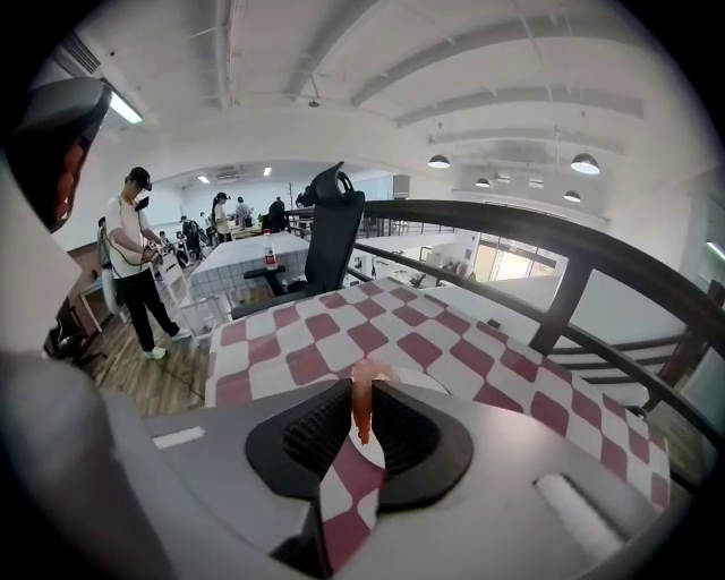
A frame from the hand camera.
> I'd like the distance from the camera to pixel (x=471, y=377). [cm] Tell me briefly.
25.3 cm or so.
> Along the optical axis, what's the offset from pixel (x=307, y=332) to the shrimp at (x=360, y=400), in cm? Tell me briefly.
Approximately -26.9 cm.
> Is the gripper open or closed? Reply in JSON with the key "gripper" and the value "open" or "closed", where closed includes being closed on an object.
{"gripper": "closed"}
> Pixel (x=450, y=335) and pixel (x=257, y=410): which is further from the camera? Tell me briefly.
It would be pixel (x=450, y=335).
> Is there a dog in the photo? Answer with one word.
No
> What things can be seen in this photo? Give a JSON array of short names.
["gripper", "orange shrimp-like object", "white plate", "checkered tablecloth", "table", "black chair", "bottle", "people", "railing", "hanging lamps", "wooden floor"]
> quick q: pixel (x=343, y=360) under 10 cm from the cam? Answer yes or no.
no
